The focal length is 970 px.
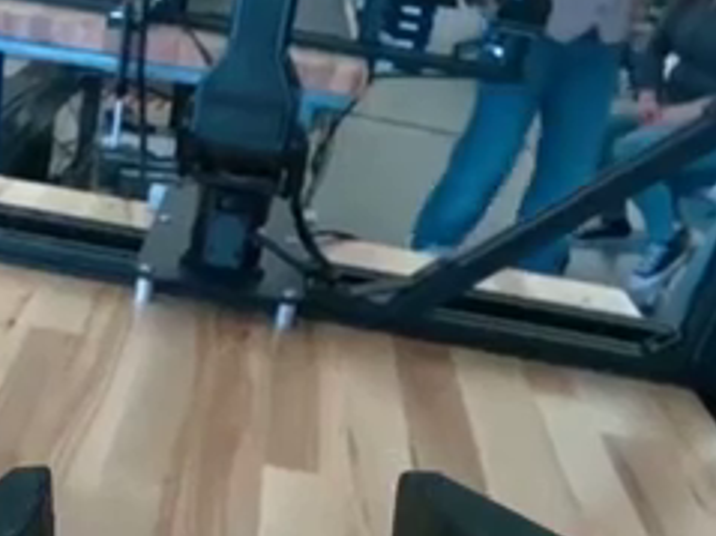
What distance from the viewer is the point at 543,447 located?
2.097ft

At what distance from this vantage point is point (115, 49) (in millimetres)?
1627

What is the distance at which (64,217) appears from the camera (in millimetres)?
760

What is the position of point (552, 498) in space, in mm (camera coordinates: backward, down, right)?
(-587, 134, 110)

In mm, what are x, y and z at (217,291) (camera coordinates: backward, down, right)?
(-706, 17, -104)

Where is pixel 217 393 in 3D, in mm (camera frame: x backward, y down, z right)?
(-606, 79, -89)

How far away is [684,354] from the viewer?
0.76 m

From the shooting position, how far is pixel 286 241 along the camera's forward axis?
0.75 m

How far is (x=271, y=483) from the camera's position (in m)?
0.53

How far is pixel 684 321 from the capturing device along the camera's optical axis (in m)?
0.76

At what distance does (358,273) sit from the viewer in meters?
0.77

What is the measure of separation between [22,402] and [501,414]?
31.5 cm

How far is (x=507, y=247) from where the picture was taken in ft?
2.35
